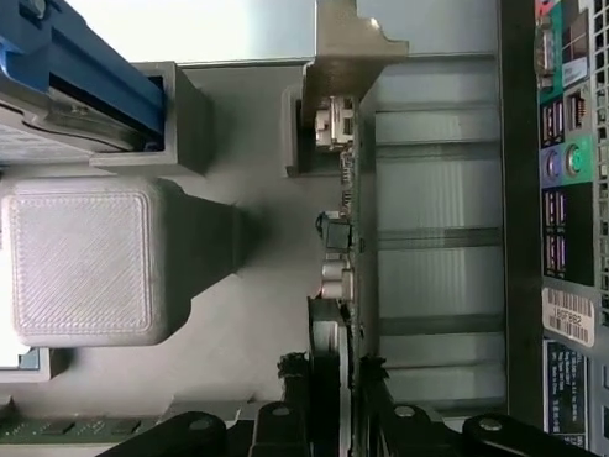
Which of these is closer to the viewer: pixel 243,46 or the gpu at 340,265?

The gpu at 340,265

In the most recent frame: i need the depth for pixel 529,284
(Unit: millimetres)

205 millimetres

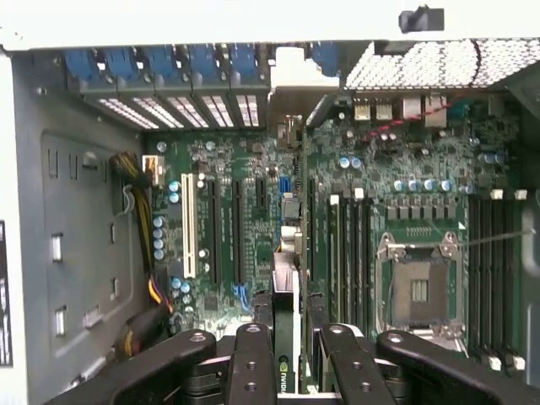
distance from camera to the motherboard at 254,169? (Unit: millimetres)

287 millimetres

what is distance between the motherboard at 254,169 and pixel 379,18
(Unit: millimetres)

168 millimetres

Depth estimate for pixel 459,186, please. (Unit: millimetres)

288 millimetres

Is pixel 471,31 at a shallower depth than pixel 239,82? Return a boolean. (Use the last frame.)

True

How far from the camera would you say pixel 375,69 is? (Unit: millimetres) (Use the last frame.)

208 millimetres

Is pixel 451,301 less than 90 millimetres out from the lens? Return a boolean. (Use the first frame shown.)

False

